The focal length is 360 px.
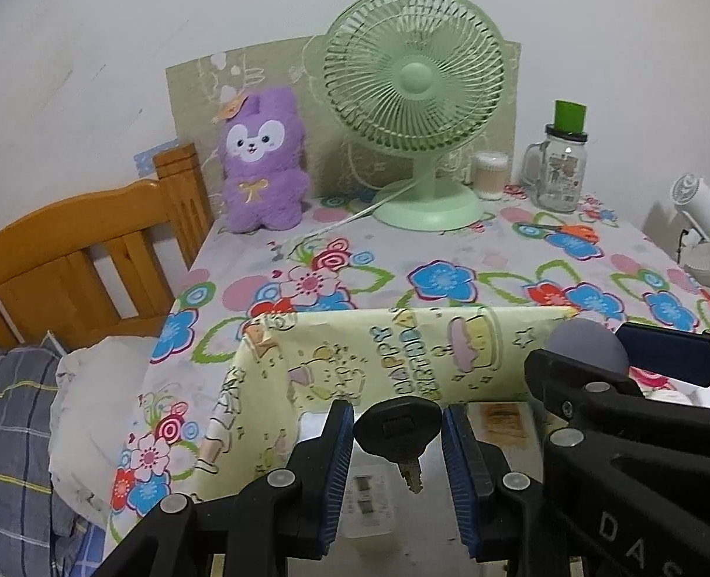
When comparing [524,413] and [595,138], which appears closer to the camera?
[524,413]

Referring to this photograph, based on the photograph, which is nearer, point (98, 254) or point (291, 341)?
point (291, 341)

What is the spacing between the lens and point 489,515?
59 millimetres

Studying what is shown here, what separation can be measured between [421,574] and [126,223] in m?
0.670

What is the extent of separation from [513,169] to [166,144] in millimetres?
632

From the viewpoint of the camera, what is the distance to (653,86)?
1.610 feet

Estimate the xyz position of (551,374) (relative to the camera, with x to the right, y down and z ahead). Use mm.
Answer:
(65, 28, 105)

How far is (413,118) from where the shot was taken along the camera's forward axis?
0.365 m

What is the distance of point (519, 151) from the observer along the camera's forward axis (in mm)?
598

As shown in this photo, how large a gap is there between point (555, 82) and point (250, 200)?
57.6 cm

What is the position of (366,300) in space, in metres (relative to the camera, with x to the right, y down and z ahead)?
(0.012, 0.013, 0.368)

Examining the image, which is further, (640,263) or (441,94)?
(640,263)

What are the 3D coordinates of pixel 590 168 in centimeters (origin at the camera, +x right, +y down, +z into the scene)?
(49.1, -27.1, 61.7)

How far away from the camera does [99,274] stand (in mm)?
633

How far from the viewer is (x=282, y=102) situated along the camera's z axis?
19.13 inches

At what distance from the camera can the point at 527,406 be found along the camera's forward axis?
0.213m

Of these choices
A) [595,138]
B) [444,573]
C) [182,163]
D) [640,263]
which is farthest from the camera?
[595,138]

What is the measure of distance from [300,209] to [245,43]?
0.993 ft

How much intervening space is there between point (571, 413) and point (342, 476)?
6.6cm

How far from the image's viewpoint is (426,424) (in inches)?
4.20

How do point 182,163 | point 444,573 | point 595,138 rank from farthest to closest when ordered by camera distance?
point 595,138
point 182,163
point 444,573

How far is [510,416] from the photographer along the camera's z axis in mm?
208

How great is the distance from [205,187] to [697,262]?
3.449 feet
